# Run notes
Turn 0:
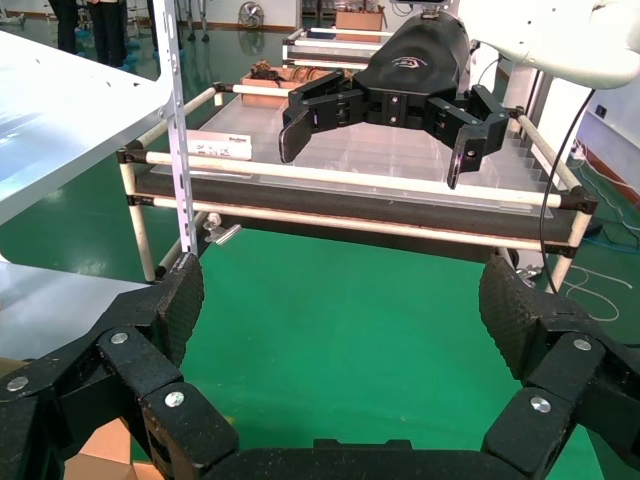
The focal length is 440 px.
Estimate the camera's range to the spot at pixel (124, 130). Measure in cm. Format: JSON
{"answer_cm": 54.1}
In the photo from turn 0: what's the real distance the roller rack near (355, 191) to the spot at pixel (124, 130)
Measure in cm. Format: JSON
{"answer_cm": 63.0}
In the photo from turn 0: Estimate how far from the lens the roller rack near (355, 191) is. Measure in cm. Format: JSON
{"answer_cm": 107.7}
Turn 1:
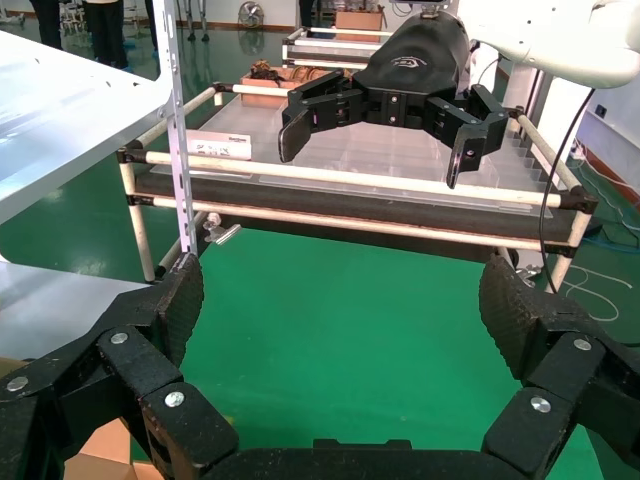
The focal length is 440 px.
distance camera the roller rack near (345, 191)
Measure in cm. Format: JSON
{"answer_cm": 107.7}
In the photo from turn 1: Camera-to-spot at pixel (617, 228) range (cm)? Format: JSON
{"answer_cm": 262.0}
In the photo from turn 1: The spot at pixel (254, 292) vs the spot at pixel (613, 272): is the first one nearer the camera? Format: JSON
{"answer": true}
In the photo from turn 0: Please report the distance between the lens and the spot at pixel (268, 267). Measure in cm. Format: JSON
{"answer_cm": 75.0}
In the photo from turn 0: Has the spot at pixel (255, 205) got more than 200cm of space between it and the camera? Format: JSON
{"answer": false}
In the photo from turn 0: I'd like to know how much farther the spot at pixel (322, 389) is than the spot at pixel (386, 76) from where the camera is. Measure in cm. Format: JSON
{"answer_cm": 21.5}
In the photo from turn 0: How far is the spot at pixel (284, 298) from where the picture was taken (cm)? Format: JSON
{"answer_cm": 68.8}
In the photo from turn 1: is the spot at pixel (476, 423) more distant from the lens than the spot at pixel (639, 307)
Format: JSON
{"answer": false}
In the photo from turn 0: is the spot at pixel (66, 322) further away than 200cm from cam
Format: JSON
{"answer": false}
